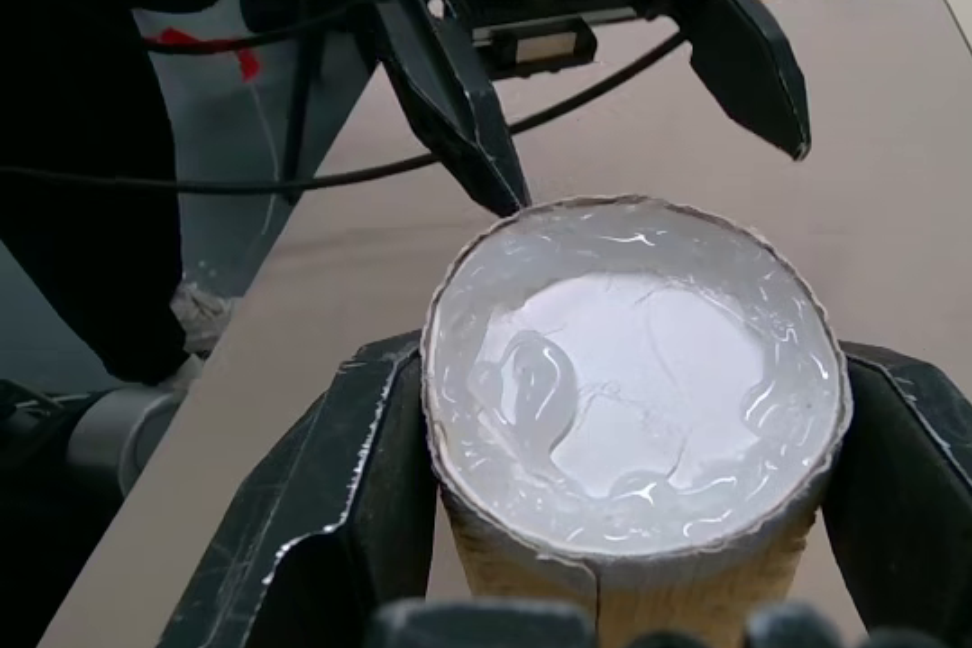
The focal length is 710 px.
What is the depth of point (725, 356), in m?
0.091
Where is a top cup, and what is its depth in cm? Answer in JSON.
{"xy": [635, 361], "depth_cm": 9.2}
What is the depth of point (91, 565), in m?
0.245
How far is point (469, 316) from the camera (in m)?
0.093
